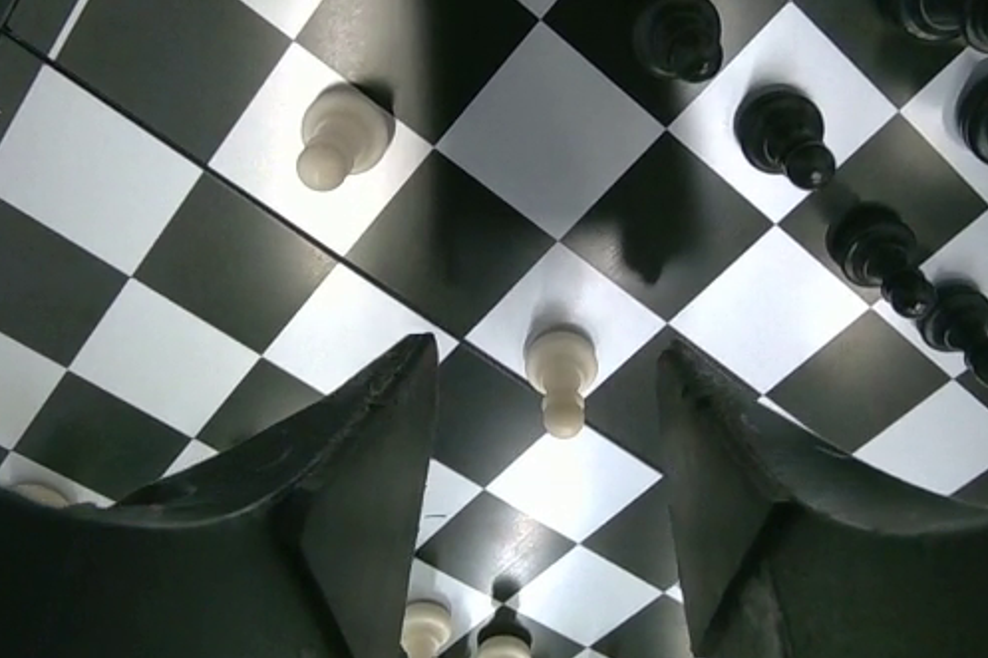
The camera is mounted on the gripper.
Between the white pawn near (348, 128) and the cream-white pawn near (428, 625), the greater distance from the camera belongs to the cream-white pawn.
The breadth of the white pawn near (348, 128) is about 15 millimeters.
